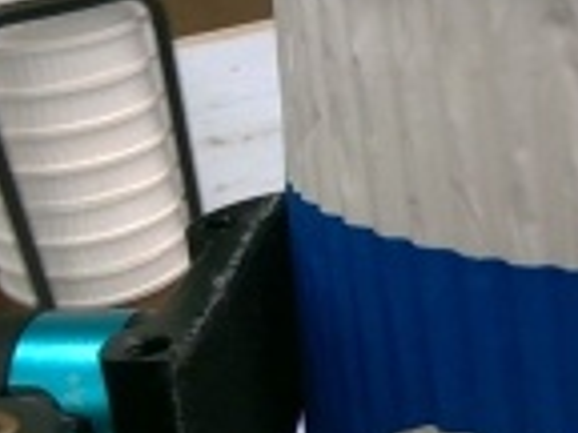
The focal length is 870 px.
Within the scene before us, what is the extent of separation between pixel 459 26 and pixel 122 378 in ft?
0.134

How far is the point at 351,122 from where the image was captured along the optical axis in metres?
0.073

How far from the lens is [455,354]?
0.072 meters

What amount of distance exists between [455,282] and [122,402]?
0.101 ft

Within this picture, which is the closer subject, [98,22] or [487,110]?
[487,110]

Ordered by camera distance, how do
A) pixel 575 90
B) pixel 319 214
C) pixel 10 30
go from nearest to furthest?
pixel 575 90, pixel 319 214, pixel 10 30

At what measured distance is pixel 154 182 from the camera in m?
0.349

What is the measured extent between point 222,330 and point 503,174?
33 millimetres

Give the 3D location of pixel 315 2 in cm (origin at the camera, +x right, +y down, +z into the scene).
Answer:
(0.2, -1.7, 7.4)

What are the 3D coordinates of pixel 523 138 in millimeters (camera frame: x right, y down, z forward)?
(17, -6, 63)

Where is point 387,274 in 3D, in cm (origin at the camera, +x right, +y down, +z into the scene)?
(0.8, 0.5, 7.4)

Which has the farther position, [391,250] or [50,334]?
[50,334]

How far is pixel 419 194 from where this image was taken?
2.74 inches

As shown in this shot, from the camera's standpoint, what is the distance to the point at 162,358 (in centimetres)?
7.7

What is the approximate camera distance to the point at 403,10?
0.217 ft

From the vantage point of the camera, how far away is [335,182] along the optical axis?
0.077 metres

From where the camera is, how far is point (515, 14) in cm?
6.1

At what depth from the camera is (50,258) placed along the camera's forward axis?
0.344 metres

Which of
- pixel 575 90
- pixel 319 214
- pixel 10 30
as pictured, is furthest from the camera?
pixel 10 30

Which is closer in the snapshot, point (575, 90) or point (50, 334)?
point (575, 90)

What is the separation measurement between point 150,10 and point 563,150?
0.283 meters

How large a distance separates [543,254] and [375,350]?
2.0 cm
